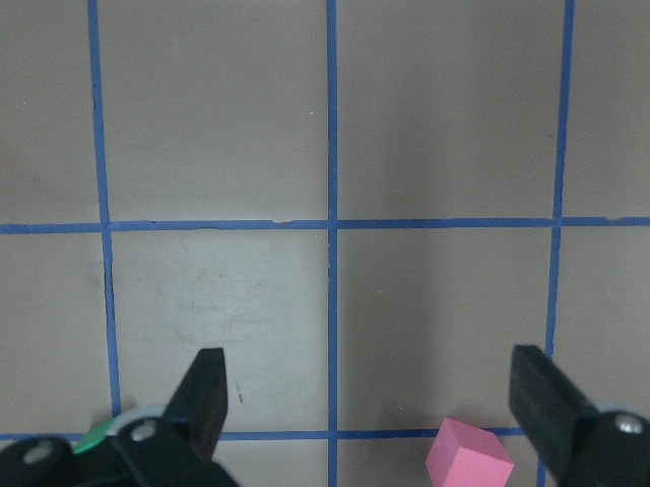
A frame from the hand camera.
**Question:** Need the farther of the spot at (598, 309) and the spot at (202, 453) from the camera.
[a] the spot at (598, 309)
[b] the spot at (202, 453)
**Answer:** [a] the spot at (598, 309)

